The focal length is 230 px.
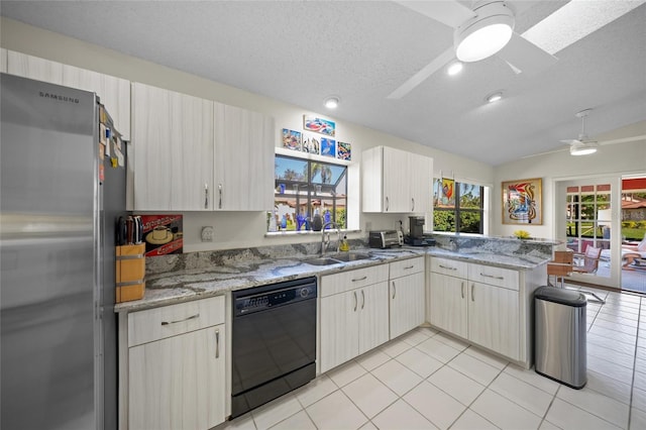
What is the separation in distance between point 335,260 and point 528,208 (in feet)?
16.4

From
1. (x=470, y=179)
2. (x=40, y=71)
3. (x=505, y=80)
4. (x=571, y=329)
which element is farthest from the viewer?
(x=470, y=179)

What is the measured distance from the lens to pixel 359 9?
1495 millimetres

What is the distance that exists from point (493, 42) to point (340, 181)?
212 centimetres

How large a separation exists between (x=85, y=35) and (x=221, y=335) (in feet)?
7.03

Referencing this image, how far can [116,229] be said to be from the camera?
47.8 inches

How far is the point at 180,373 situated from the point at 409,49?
2.74m

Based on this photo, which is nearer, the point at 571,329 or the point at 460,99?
the point at 571,329

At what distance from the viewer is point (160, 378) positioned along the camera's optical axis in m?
1.28

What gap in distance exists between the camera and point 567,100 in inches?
113

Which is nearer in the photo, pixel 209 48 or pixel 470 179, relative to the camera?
pixel 209 48

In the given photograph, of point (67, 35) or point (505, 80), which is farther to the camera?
point (505, 80)

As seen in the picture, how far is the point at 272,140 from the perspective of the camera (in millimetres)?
2031

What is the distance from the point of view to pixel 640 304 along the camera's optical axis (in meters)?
3.46

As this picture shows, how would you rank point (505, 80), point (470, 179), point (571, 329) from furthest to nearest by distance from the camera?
point (470, 179)
point (505, 80)
point (571, 329)

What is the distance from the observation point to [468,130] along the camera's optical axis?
11.5 ft

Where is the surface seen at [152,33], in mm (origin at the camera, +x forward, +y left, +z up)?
(1552, 1138, 1213)

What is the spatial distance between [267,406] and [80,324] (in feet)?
4.52

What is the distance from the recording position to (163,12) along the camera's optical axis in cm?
142

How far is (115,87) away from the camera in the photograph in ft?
4.63

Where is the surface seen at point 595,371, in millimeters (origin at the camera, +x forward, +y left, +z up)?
(2035, -2388, -1378)

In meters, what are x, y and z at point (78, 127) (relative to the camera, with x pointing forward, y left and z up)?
(0.84, 0.88, 0.32)

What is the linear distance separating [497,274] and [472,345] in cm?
84
